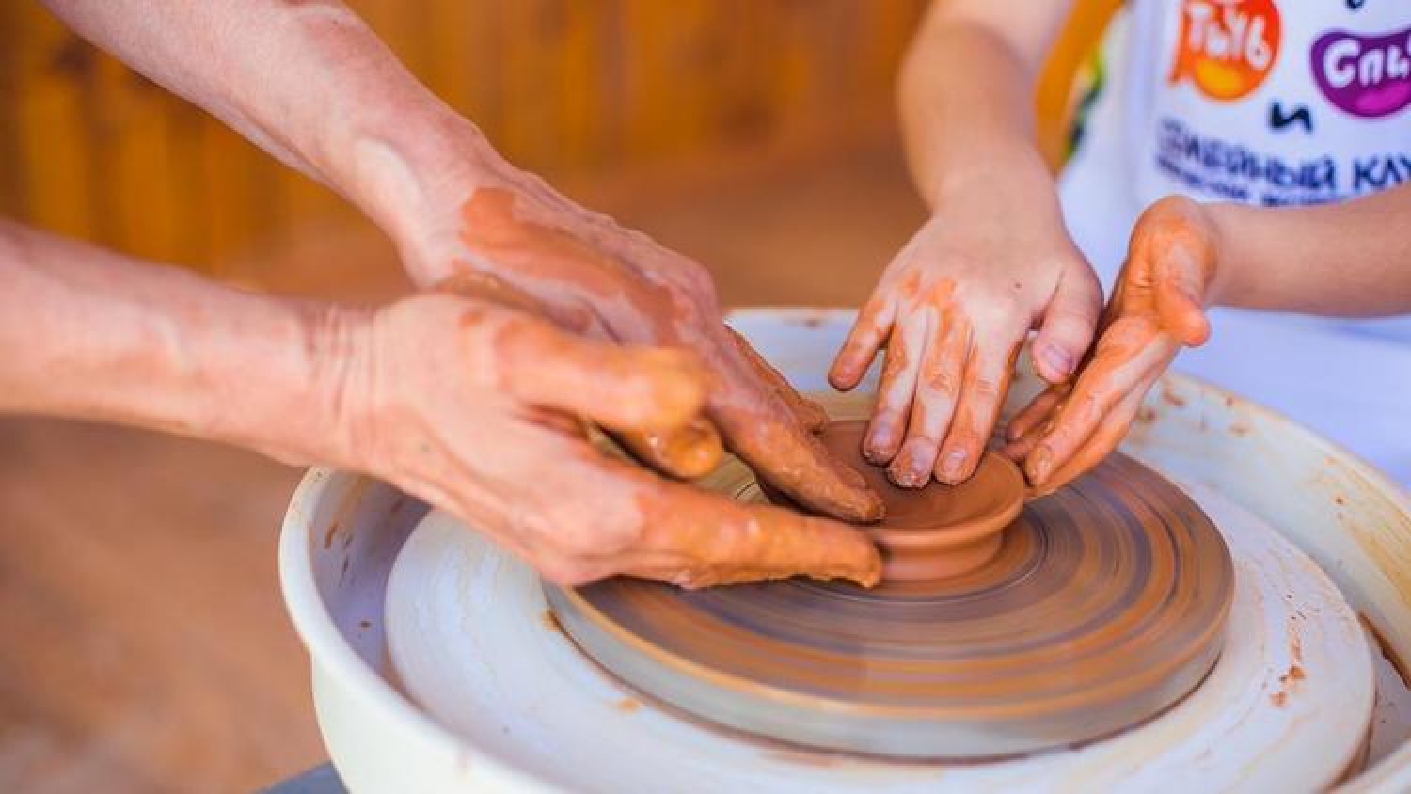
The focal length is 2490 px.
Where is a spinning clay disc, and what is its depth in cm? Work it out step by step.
Pixel: (941, 640)
Endpoints: (586, 651), (1229, 601)
Size in pixels = √((1229 − 586)² + (651 − 601)²) = 645 px
Real size ≈ 21.0 cm
Distance from the camera = focal length × real size / size in pixels = 2490 × 21.0 / 645 = 81.1 cm
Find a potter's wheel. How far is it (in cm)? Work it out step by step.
Pixel: (642, 738)
Endpoints: (401, 678), (1372, 678)
Size in pixels = 1372 − 401 = 971 px
Real size ≈ 31.9 cm
Distance from the camera = focal length × real size / size in pixels = 2490 × 31.9 / 971 = 81.8 cm
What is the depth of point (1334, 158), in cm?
106.8
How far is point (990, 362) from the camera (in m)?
0.92
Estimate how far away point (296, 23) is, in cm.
88.5
